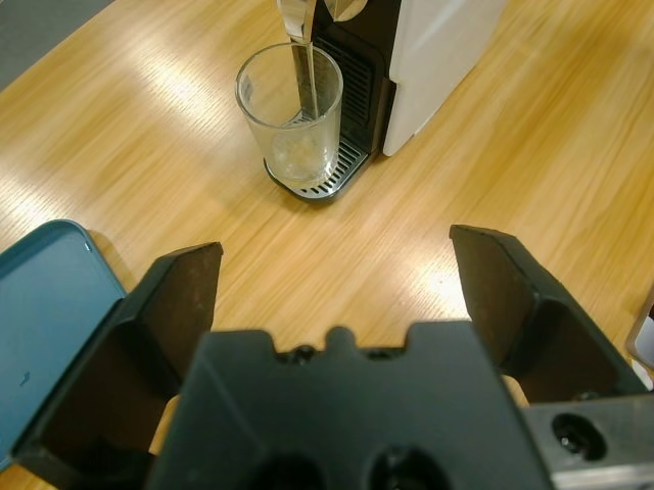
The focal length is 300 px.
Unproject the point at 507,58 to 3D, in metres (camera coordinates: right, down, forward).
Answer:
(0.200, -0.237, 0.346)

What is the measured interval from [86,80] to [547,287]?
0.48 m

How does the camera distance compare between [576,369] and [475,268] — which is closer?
[576,369]

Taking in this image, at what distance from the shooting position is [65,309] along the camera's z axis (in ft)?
0.89

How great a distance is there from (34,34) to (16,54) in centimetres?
13.7

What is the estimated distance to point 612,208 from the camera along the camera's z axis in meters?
0.30

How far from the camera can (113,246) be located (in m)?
0.29

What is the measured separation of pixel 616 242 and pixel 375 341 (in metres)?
0.25

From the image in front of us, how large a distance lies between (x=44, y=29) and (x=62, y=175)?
190.1 cm

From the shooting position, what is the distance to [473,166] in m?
0.31

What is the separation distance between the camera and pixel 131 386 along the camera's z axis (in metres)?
0.07

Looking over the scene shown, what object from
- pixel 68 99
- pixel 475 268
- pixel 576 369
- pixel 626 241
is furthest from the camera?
pixel 68 99

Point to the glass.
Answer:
(291,118)

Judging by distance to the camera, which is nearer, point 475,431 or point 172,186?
point 475,431

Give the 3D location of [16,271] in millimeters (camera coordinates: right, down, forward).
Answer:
(-302, 6, 281)

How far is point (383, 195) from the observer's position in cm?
30.2

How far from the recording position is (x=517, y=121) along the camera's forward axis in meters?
0.32

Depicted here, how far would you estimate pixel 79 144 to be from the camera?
12.57 inches
